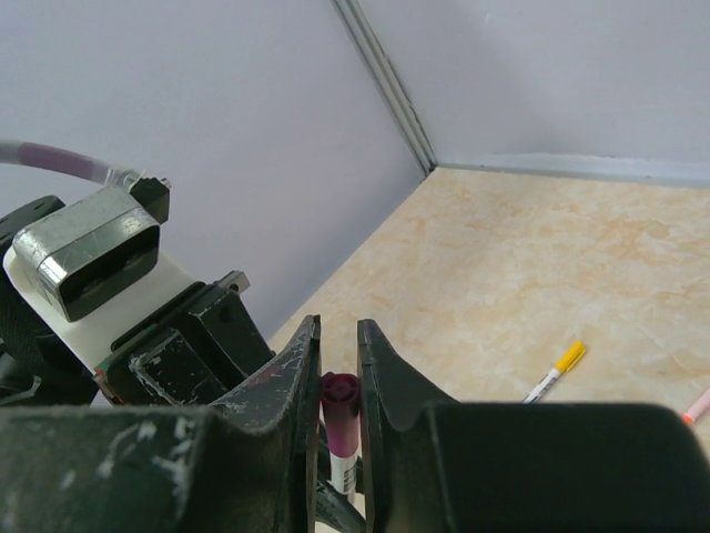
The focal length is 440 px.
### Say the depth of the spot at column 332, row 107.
32.7 inches

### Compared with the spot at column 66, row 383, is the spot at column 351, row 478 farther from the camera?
no

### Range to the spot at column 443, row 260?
27.6 inches

